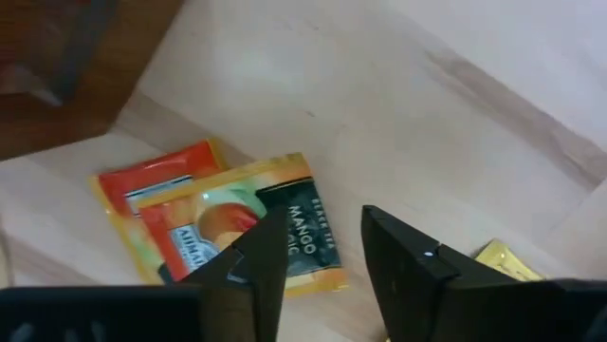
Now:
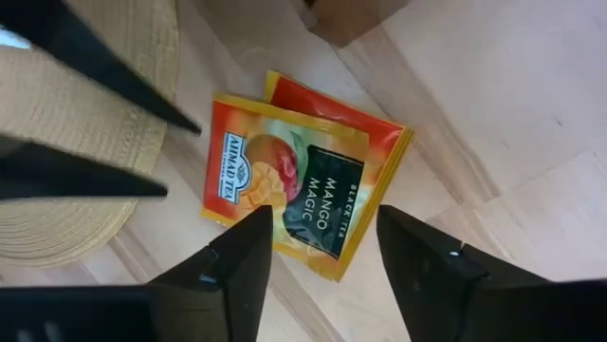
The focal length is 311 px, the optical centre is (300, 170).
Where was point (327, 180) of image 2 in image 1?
moved
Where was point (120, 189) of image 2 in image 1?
moved
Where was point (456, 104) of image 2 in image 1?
[227, 129]
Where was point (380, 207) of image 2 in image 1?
on the gripper
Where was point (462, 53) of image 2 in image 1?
[208, 87]
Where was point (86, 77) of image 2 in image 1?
moved
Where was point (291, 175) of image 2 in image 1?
moved
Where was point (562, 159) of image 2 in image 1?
[328, 141]
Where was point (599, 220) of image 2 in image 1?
[381, 179]
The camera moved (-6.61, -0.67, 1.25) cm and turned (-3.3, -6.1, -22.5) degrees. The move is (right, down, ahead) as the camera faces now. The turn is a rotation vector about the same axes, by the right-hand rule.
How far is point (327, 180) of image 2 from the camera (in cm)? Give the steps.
In image 1: it moved, so can't triangulate
Estimated depth ~ 13.0 cm
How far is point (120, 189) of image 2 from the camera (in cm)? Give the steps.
In image 1: it moved, so can't triangulate
Estimated depth ~ 11.5 cm
